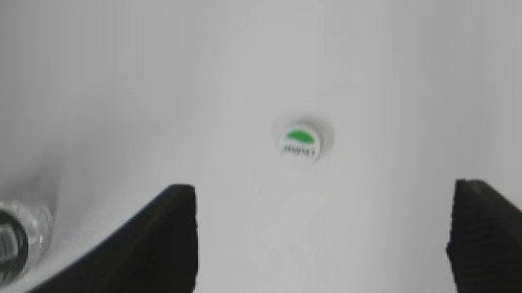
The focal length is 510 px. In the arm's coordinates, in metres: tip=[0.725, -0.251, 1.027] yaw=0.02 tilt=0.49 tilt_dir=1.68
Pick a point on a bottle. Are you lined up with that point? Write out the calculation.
Bottle: pixel (15, 236)
Where the gripper would land: (336, 170)
Gap right in the image ≈ -0.216 m
Gap up in the image ≈ -0.040 m
Image right, in the arm's axes = (cos(yaw), sin(yaw)) = (cos(0.02), sin(0.02)) = (1.000, 0.020)
Image up, in the arm's axes = (-sin(yaw), cos(yaw)) = (-0.020, 1.000)
Move = gap right × image right + gap up × image up = -0.216 × (1.000, 0.020) + (-0.040) × (-0.020, 1.000) = (-0.215, -0.044) m
Target = tip + move = (0.725, -0.251) + (-0.215, -0.044) = (0.510, -0.295) m
Length of the move = √((-0.215)² + (-0.044)²) = 0.219 m
Lined up (within 0.02 m)? 0.219 ≥ 0.02, so no
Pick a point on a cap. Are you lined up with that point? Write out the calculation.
Cap: pixel (299, 140)
Where the gripper would land: (336, 170)
Gap right in the image ≈ -0.027 m
Gap up in the image ≈ 0.022 m
Image right, in the arm's axes = (cos(yaw), sin(yaw)) = (cos(0.02), sin(0.02)) = (1.000, 0.020)
Image up, in the arm's axes = (-sin(yaw), cos(yaw)) = (-0.020, 1.000)
Move = gap right × image right + gap up × image up = -0.027 × (1.000, 0.020) + 0.022 × (-0.020, 1.000) = (-0.027, 0.021) m
Target = tip + move = (0.725, -0.251) + (-0.027, 0.021) = (0.698, -0.230) m
Length of the move = √((-0.027)² + 0.021²) = 0.034 m
Lined up (within 0.02 m)? 0.034 ≥ 0.02, so no
